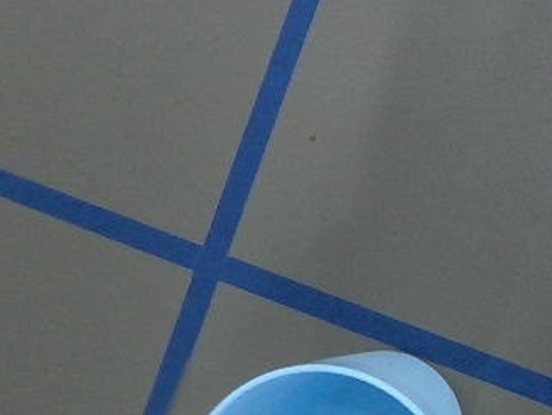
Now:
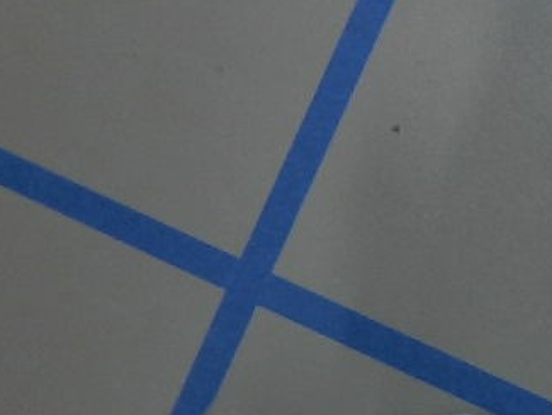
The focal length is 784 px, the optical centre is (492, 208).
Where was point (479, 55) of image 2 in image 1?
[372, 77]
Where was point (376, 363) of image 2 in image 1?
[310, 318]
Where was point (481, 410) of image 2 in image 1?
[391, 348]
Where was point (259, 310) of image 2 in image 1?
[220, 284]
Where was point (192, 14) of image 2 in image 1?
[153, 62]
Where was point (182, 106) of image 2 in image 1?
[150, 133]
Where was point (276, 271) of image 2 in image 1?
[230, 253]
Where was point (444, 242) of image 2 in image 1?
[355, 222]
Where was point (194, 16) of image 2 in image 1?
[154, 63]
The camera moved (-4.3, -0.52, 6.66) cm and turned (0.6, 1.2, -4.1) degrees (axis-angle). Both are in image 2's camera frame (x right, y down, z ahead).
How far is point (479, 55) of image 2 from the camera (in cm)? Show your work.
In image 1: (372, 77)
Lens distortion: small
With the camera's turn undone = (372, 77) rotated by (-0.6, -1.2, 4.1) degrees = (365, 76)
Parallax in x = 365 - 479 = -114 px
Pixels from centre = 365 - 492 = -127 px
Depth = (focal length × move right - pixels from centre × move ahead) / parallax = (784 × (-4.3) - (-127) × 6.66) / (-114) = (-3371.2 - (-845.82)) / (-114) = -2525.38 / (-114) = 22.2 cm
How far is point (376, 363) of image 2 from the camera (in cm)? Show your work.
In image 1: (310, 318)
Lens distortion: small
With the camera's turn undone = (310, 318) rotated by (-0.6, -1.2, 4.1) degrees = (285, 313)
Parallax in x = 285 - 376 = -91 px
Pixels from centre = 285 - 492 = -207 px
Depth = (focal length × move right - pixels from centre × move ahead) / parallax = (784 × (-4.3) - (-207) × 6.66) / (-91) = (-3371.2 - (-1378.62)) / (-91) = -1992.58 / (-91) = 21.9 cm
